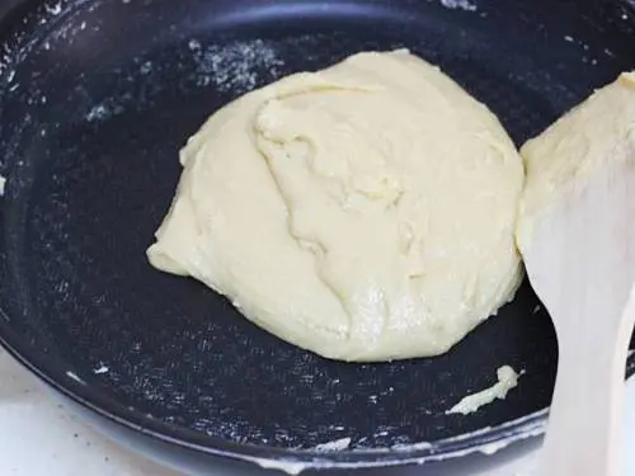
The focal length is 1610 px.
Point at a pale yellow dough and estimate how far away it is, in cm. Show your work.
Location: (352, 208)
Edge pixels: (174, 203), (514, 213)
Size in pixels = √((514 − 174)² + (213 − 203)²) = 340 px
True size ≈ 13.0 cm
Depth = focal length × true size / size in pixels = 1610 × 13.0 / 340 = 61.6 cm
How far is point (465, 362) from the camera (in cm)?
60.4
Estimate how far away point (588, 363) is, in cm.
53.9
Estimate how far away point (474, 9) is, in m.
0.722
